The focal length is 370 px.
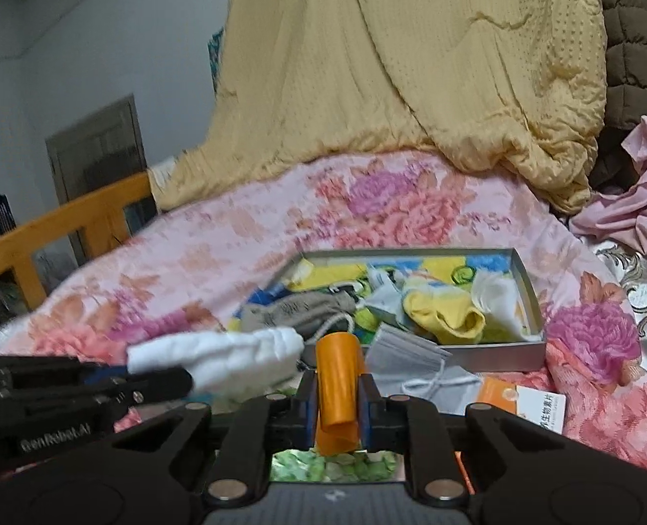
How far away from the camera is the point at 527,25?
26.90 inches

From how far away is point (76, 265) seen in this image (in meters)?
2.11

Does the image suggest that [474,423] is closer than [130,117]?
Yes

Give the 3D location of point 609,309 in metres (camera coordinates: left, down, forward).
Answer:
(-0.317, 0.046, 0.318)

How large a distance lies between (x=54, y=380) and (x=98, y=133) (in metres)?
1.93

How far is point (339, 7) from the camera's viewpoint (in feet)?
2.97

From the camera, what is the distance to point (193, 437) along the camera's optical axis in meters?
0.07

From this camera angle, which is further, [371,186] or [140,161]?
[140,161]

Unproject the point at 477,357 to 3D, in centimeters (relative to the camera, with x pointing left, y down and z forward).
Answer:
(-14.4, 8.7, 31.9)

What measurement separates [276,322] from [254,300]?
0.10 m

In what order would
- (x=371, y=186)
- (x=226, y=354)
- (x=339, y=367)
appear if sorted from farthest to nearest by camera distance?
1. (x=371, y=186)
2. (x=226, y=354)
3. (x=339, y=367)

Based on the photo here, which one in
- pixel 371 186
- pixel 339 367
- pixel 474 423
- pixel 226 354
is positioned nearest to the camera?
pixel 474 423

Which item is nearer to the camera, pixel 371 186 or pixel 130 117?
pixel 371 186

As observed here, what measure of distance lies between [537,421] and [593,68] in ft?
2.21

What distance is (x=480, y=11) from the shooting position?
777mm

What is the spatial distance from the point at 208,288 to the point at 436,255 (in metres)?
0.35

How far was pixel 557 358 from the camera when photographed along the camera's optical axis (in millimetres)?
297

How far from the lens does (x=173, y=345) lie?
0.20 metres

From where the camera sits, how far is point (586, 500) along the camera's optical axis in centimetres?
4.0

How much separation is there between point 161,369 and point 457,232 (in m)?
0.55

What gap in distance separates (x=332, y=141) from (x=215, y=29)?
0.90 meters

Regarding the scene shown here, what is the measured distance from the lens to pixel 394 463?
0.741ft

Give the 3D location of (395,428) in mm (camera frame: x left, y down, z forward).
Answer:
(-19, 43, 88)
